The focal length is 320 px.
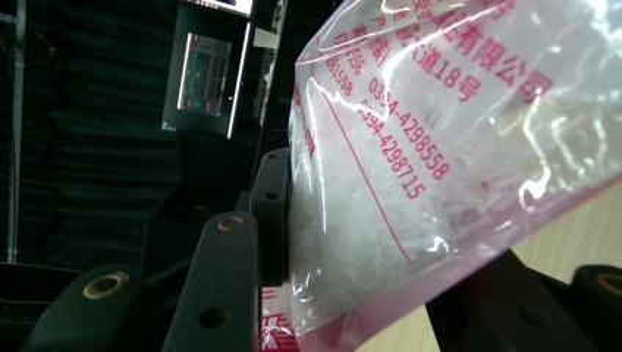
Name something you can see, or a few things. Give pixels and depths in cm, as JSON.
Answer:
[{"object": "bag", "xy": [411, 169], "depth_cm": 7.0}]

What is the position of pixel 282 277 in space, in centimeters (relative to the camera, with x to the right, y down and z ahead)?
(-0.8, 2.9, 9.0)

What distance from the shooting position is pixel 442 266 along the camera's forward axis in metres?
0.06

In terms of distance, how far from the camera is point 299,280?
90 mm

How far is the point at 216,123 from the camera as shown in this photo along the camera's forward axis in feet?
5.39

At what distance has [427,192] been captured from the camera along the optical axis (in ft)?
0.22

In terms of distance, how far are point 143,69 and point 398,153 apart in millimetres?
2097

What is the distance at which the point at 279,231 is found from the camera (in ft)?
0.29

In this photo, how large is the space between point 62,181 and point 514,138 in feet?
7.99

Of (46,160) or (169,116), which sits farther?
(46,160)

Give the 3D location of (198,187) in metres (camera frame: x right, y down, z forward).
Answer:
(-0.671, 0.065, 1.909)

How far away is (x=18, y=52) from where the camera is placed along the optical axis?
1734 millimetres

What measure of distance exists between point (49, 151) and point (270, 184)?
2.36 metres

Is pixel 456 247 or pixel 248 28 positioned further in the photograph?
pixel 248 28

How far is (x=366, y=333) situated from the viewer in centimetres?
7.4

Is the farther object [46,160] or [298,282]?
[46,160]

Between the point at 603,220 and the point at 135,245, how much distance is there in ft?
7.75

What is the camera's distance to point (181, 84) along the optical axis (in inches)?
62.06
